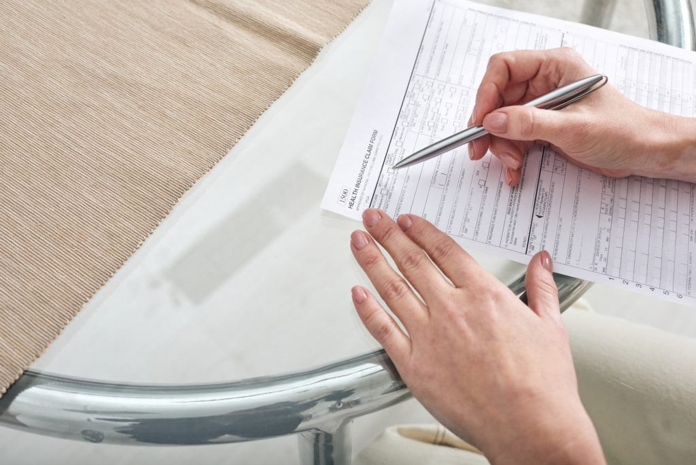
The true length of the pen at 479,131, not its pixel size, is 13.3cm.
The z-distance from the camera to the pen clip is 51.9cm.
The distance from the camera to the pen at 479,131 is 52.0cm.
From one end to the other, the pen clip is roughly 4.0cm.
